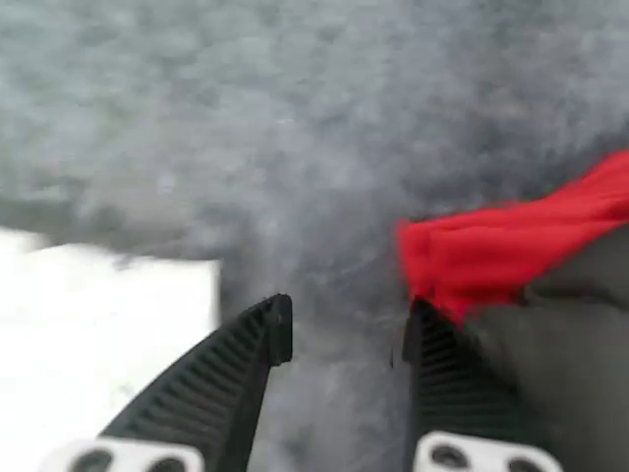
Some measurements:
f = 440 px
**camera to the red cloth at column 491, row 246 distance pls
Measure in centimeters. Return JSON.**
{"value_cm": 11.4}

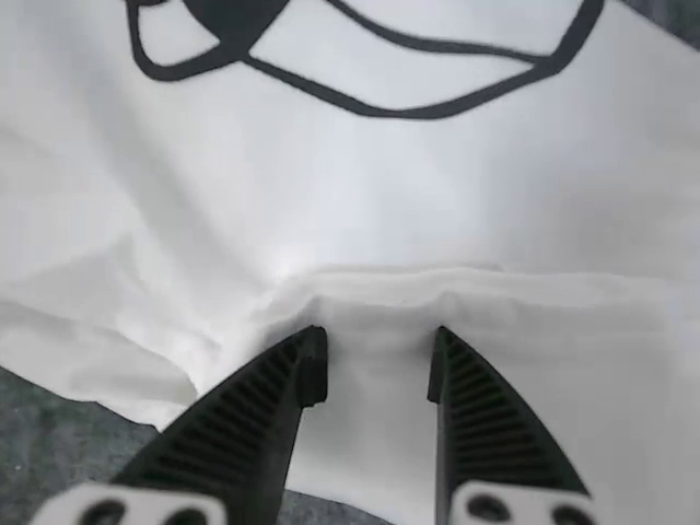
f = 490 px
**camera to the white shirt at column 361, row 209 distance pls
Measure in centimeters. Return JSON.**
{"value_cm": 12.5}

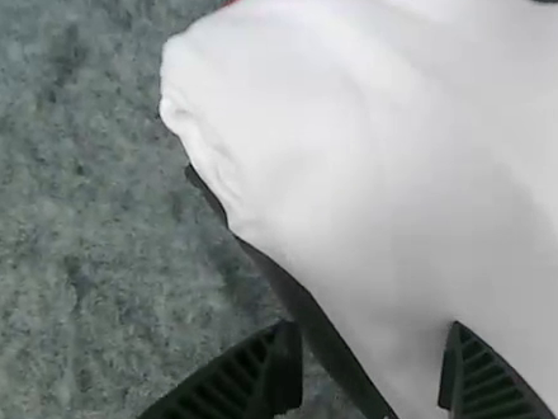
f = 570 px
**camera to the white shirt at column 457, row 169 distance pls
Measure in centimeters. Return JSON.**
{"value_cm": 13.0}

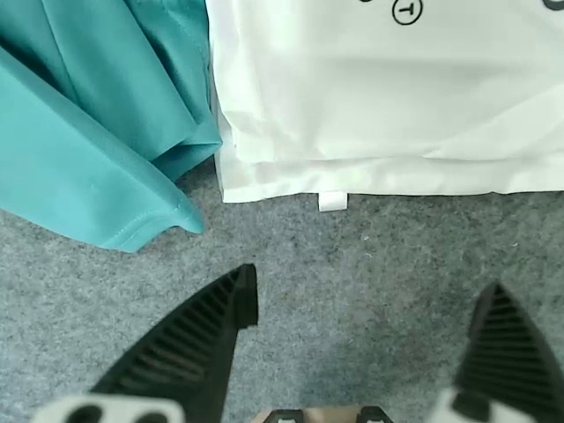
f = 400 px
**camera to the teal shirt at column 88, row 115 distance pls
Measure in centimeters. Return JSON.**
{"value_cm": 13.0}

